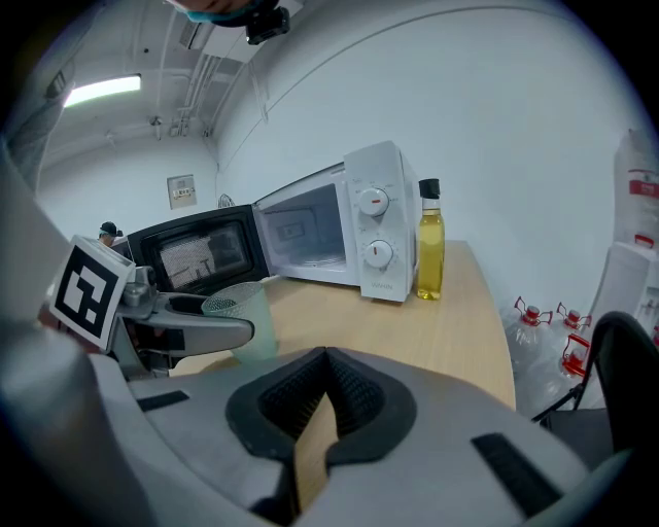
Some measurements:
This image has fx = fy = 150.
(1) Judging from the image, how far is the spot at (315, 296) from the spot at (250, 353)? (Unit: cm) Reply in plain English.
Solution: The vector from the spot at (315, 296) to the spot at (250, 353) has a length of 19.1cm.
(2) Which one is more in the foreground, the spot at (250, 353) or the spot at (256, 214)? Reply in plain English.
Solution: Between the spot at (250, 353) and the spot at (256, 214), the one closer to the camera is the spot at (250, 353).
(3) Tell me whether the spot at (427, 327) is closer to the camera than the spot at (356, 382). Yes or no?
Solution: no
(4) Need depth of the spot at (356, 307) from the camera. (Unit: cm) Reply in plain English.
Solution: From where the picture was taken, the spot at (356, 307) is about 27.3cm away.
